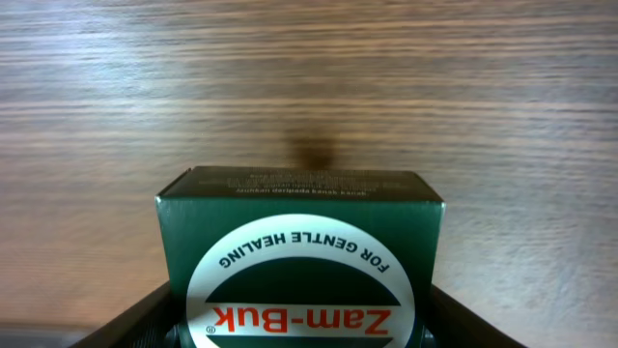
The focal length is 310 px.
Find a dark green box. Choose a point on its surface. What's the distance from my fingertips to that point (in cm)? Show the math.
Where the fingertips would meet: pixel (305, 288), depth ≈ 9.5 cm
Dark green box: pixel (299, 246), depth ≈ 7.1 cm
Ahead = object depth - fingertip depth = 7.1 - 9.5 = -2.4 cm
Right of the fingertips ≈ -0.1 cm
Down from the fingertips ≈ -1.8 cm
Total distance = sqrt(ahead^2 + right^2 + down^2) = sqrt((-2.4)^2 + (-0.1)^2 + (-1.8)^2) = 3.0 cm
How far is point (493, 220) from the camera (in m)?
0.129
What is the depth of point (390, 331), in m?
0.078
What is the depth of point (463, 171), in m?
0.123
